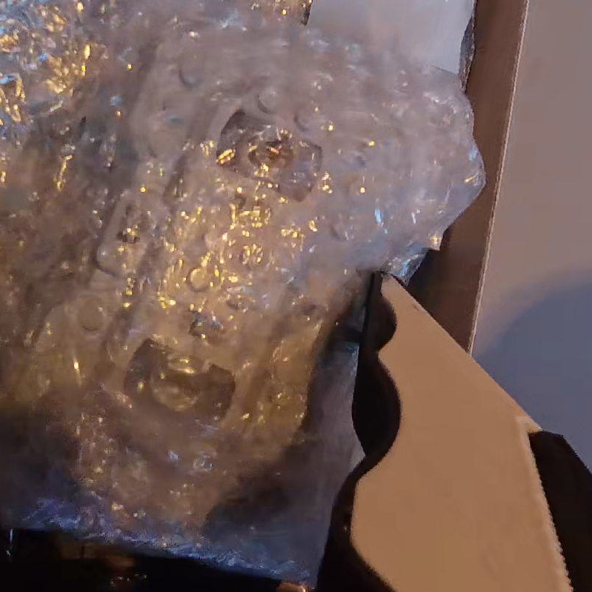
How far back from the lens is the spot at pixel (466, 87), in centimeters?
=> 18.1 cm.
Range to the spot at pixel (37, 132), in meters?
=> 0.118 m.
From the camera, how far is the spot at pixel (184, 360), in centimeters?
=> 11.7 cm.
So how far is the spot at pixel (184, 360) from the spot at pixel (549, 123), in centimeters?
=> 17.0 cm.
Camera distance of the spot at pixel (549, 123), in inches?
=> 9.1 in.
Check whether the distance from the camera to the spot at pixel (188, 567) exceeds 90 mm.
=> Yes.
